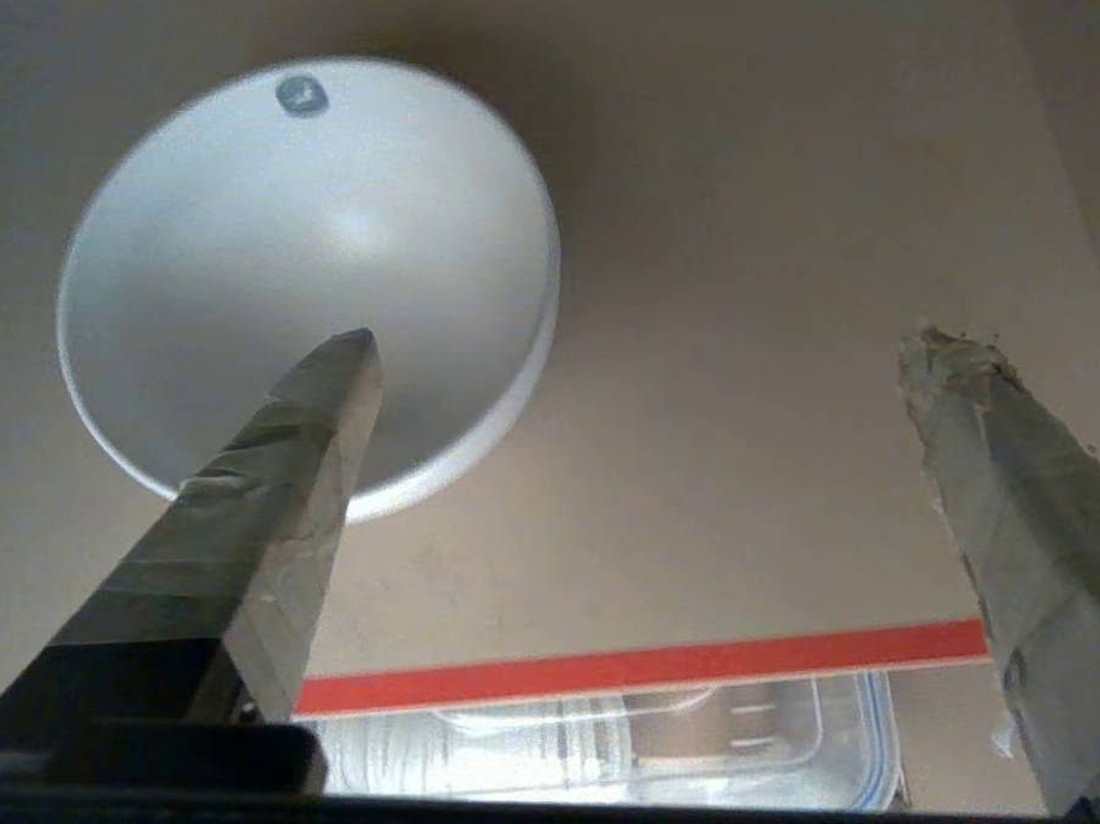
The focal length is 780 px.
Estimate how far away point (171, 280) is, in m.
0.20
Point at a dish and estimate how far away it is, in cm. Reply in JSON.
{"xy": [292, 234], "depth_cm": 21.7}
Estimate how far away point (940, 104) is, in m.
0.25
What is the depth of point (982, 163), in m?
0.24
